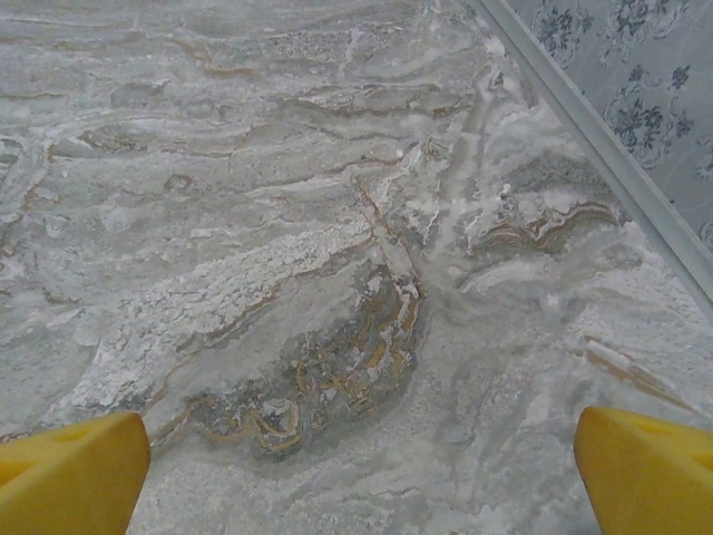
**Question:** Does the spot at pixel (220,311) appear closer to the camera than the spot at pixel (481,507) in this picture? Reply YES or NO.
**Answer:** NO.

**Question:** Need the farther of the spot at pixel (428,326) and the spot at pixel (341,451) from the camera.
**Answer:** The spot at pixel (428,326).

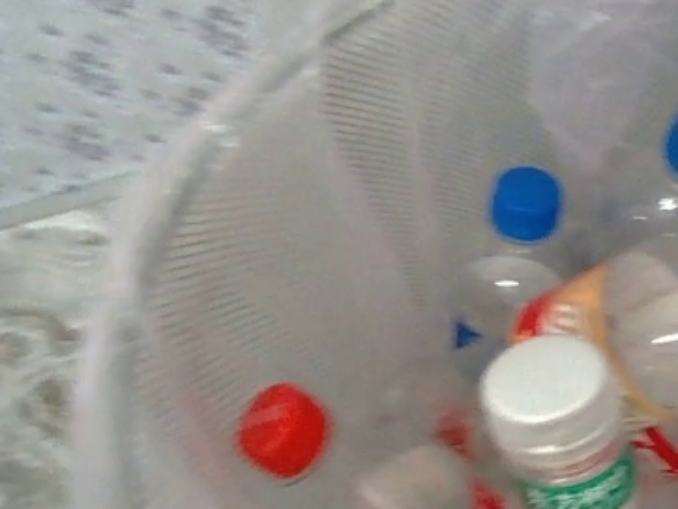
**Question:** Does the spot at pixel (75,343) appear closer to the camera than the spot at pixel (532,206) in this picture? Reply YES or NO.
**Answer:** NO.

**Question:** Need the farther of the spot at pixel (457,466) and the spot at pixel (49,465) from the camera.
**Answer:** The spot at pixel (49,465).

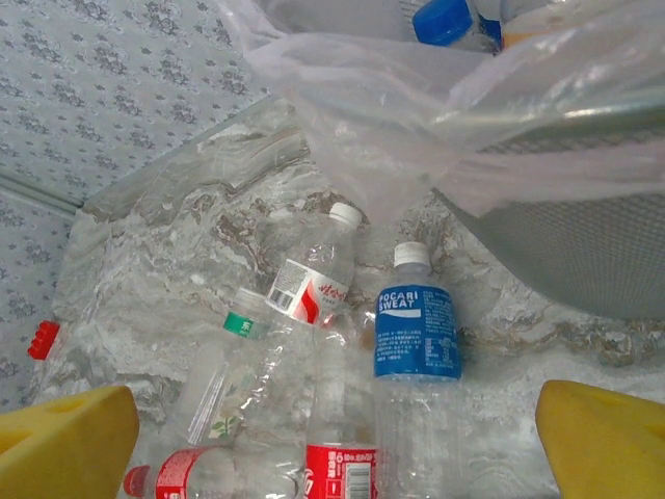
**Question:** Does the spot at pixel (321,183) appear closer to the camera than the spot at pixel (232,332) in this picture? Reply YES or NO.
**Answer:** NO.

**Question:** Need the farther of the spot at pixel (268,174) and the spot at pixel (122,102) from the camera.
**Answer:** The spot at pixel (122,102).

